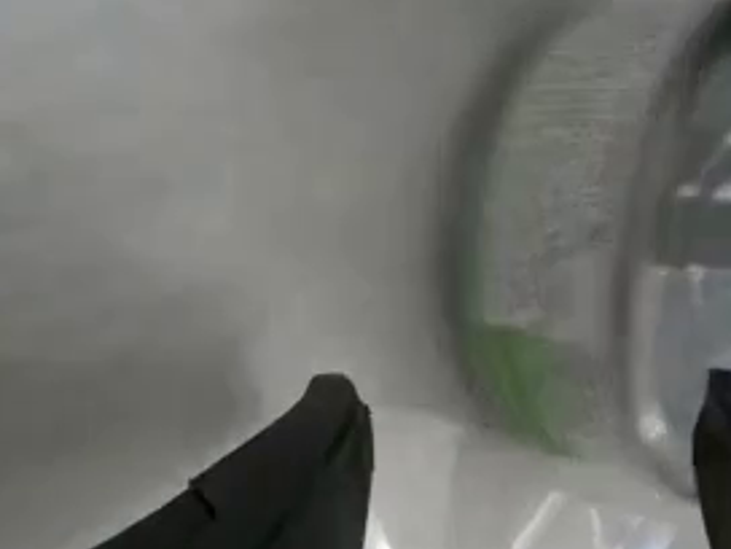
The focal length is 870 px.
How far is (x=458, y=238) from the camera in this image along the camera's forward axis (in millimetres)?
147

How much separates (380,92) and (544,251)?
1.33 inches

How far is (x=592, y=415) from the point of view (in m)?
0.127

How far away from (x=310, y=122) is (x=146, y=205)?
0.027 meters

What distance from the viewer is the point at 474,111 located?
145 millimetres

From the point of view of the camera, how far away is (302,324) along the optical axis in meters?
0.125

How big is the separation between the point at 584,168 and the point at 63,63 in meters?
0.070

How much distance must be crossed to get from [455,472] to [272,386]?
0.158 feet

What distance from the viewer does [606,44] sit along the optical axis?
13.7 cm

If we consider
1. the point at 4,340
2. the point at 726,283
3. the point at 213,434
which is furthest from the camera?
the point at 726,283

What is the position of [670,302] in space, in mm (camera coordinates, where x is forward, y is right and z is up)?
(129, 47, -4)

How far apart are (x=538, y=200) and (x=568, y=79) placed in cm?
2.2

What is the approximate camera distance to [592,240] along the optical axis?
122 mm

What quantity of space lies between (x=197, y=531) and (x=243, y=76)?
62 millimetres

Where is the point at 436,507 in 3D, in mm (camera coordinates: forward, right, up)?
(153, 13, -41)

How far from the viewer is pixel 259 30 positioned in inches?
4.43

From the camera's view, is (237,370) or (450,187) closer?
(237,370)

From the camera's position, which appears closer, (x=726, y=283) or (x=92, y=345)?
(x=92, y=345)

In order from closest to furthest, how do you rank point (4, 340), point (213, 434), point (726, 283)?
point (4, 340) < point (213, 434) < point (726, 283)

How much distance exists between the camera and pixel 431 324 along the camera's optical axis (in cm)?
14.5

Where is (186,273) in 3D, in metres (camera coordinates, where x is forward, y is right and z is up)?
(0.110, -0.022, 0.000)

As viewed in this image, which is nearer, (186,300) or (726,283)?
(186,300)

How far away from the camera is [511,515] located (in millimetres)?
170
